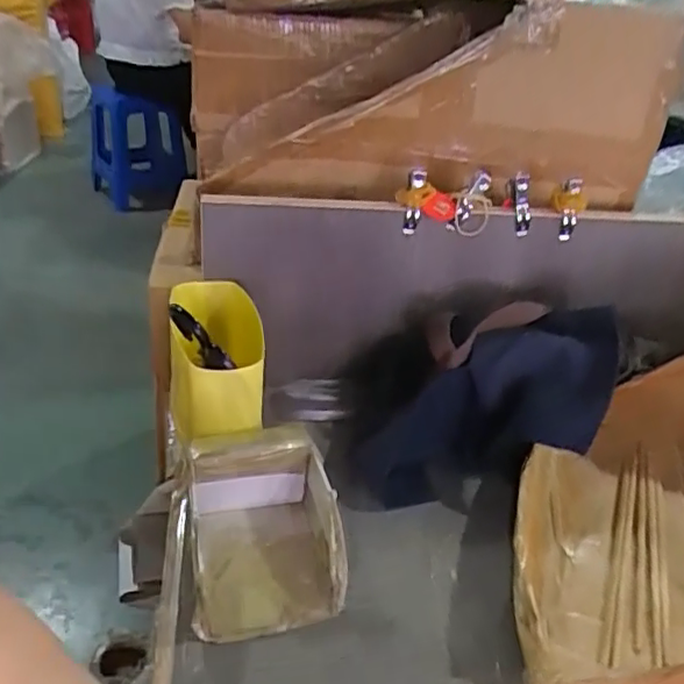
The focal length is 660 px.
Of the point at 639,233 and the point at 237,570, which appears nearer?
the point at 237,570

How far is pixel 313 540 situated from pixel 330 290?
0.31m

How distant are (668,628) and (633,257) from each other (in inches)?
14.37

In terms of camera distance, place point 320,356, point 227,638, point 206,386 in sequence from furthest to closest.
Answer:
1. point 320,356
2. point 206,386
3. point 227,638

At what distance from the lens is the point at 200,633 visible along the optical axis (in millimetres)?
428

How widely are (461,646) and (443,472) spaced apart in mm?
154

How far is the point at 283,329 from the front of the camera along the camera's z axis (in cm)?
80.9

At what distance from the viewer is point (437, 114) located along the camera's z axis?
2.278 feet

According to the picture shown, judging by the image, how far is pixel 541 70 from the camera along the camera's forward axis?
0.71 meters

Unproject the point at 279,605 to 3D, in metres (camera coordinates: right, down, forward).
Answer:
(-0.044, 0.184, 0.464)

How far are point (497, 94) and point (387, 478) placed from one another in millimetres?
418

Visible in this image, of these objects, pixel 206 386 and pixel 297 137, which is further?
pixel 297 137

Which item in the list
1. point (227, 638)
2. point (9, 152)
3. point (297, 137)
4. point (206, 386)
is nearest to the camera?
point (227, 638)

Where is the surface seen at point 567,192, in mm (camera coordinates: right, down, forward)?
(218, -145, 642)

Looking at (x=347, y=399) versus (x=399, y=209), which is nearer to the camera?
(x=399, y=209)

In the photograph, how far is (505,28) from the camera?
0.65 m

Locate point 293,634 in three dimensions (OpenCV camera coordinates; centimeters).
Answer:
(-3.3, 19.8, 44.9)

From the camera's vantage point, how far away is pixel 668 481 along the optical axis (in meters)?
0.59

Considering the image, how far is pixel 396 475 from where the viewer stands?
22.48 inches

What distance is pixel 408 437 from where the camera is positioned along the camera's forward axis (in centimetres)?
57.6

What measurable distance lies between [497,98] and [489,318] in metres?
0.26

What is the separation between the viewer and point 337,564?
463 mm

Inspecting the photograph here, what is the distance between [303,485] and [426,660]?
15.9 cm
